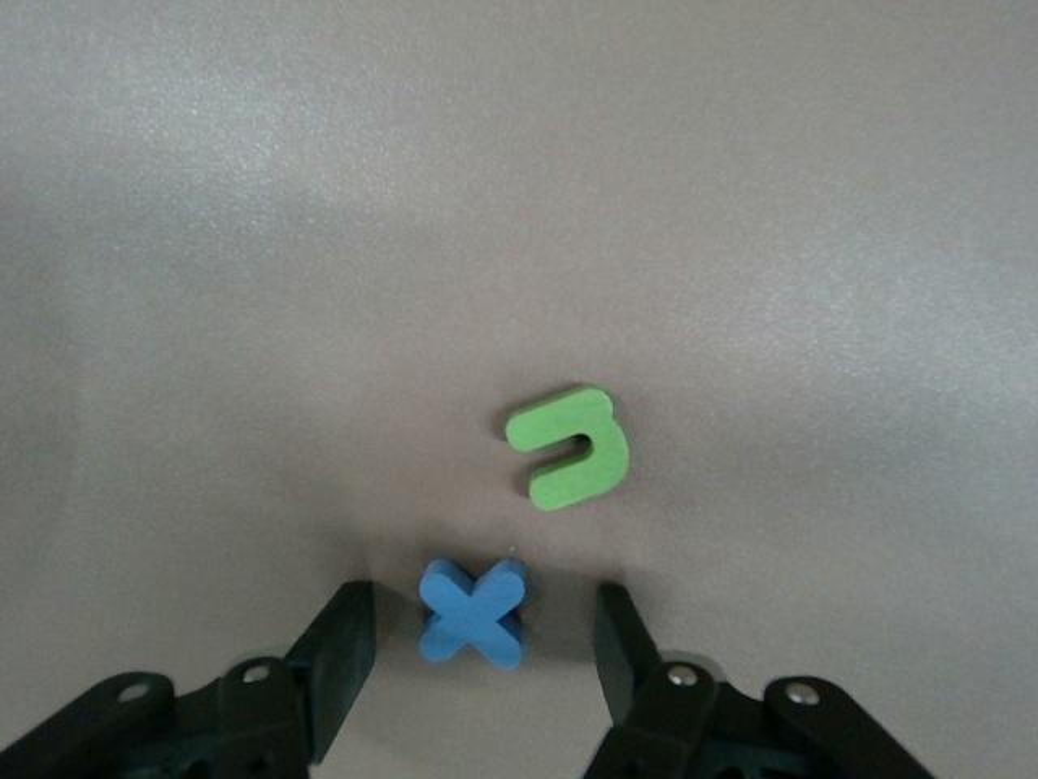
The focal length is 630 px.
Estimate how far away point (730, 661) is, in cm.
15.2
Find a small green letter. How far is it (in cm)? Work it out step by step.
Pixel: (578, 413)
Endpoints: (550, 397), (590, 497)
Size in pixels = √((590 - 550)² + (497 - 397)²) = 108 px
Real size ≈ 2.4 cm
Depth = focal length · real size / size in pixels = 630 · 2.4 / 108 = 14.0 cm
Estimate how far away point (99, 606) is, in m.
0.153
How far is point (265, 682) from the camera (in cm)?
11.0
